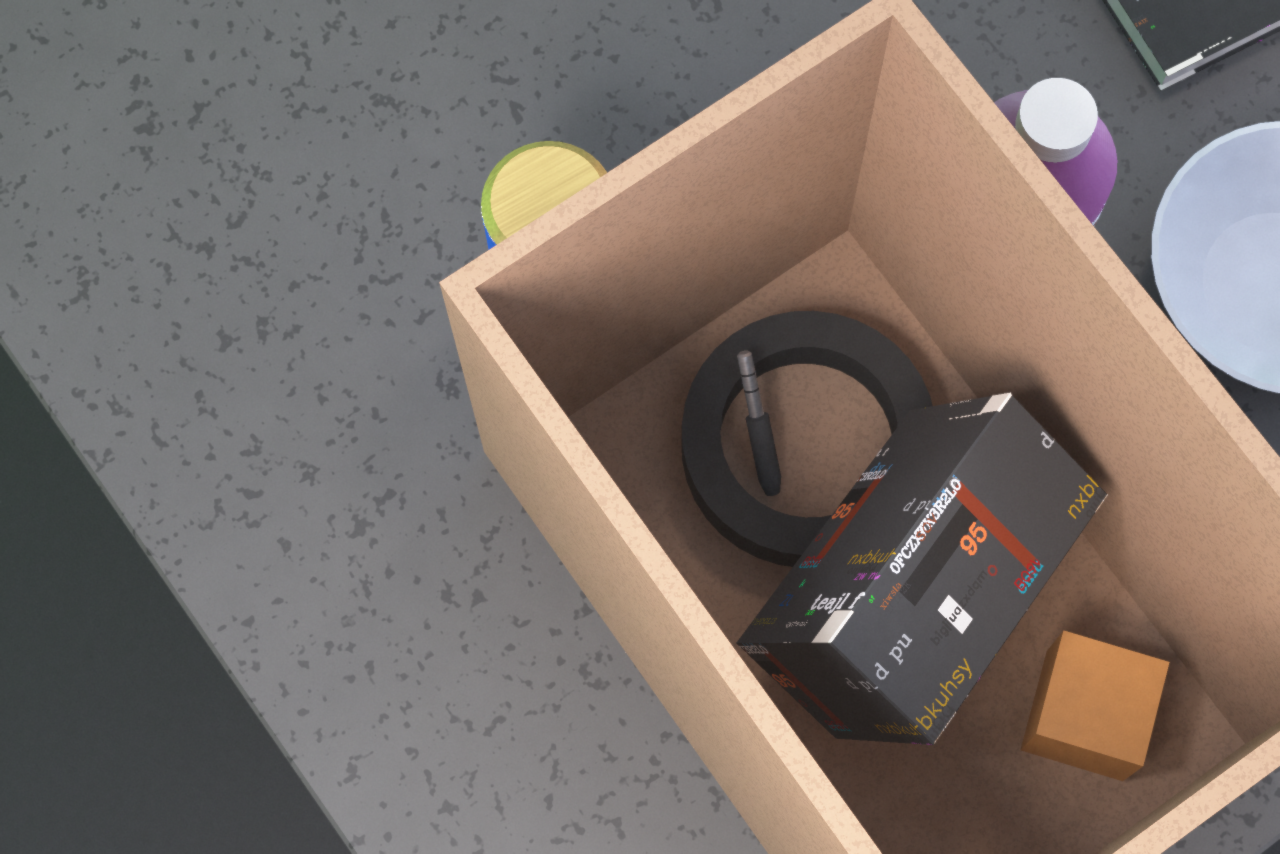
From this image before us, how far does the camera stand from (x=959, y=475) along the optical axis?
90.9cm

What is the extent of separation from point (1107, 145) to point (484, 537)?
31.2 cm

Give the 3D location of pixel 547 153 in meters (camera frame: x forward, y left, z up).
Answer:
(0.941, 0.037, 0.108)

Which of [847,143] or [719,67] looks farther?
[719,67]

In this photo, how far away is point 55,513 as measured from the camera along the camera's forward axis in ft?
5.650

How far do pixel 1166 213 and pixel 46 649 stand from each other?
95.9 cm

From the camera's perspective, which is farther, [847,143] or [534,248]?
[847,143]

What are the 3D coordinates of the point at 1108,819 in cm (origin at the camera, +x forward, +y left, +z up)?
(99.6, -19.6, -16.4)

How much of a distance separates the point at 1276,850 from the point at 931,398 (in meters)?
0.741

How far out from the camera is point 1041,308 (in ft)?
2.977

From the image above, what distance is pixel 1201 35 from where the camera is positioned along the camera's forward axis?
1081 mm

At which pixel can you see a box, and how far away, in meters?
(924, 571), 0.899 meters

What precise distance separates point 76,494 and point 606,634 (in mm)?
807

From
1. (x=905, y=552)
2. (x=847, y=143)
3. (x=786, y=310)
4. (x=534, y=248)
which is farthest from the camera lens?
(x=786, y=310)

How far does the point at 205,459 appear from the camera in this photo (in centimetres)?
104.6

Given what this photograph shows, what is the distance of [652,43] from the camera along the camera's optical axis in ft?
3.609

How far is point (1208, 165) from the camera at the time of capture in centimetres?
104.8

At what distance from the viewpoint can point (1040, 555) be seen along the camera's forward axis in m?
0.922
